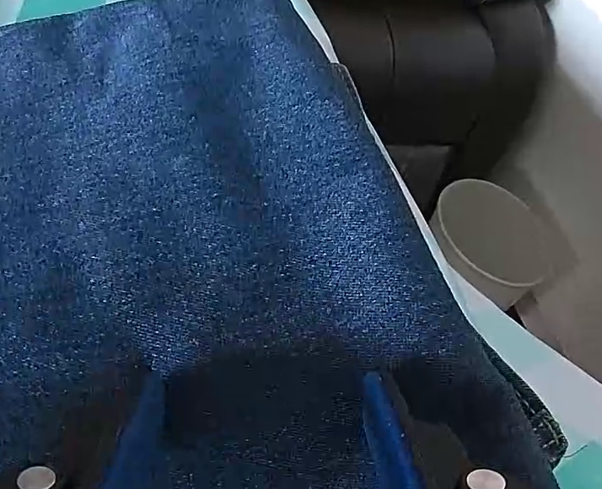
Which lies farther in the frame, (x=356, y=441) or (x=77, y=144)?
(x=77, y=144)

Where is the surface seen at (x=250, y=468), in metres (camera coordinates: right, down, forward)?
(-0.011, 0.050, 0.109)

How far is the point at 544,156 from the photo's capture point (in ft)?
2.932

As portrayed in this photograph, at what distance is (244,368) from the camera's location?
123 mm

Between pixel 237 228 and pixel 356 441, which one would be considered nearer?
pixel 356 441

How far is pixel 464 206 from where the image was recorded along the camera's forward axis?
896mm

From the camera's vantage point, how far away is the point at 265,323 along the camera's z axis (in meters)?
0.131

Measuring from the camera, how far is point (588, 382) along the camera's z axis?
25.0 centimetres

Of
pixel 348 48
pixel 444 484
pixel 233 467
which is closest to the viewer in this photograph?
pixel 444 484

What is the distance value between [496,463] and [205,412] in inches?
2.78

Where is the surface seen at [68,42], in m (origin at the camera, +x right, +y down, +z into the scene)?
(-0.086, -0.077, 0.172)

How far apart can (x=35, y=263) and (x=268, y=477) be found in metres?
0.084

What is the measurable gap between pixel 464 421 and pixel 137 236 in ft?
0.324

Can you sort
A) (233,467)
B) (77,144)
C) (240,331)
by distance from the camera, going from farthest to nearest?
(77,144) → (240,331) → (233,467)

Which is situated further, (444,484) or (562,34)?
(562,34)

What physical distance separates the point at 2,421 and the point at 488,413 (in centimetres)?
11.8

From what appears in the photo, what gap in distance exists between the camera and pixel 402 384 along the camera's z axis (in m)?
0.122

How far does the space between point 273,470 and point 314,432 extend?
0.043 ft

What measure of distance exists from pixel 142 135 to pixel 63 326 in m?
0.067

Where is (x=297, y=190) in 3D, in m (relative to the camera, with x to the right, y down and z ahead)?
(-0.001, -0.016, 0.152)

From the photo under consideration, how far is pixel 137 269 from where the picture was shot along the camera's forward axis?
0.134m

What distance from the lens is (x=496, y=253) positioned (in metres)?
0.888

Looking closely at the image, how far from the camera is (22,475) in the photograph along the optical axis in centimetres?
6.9
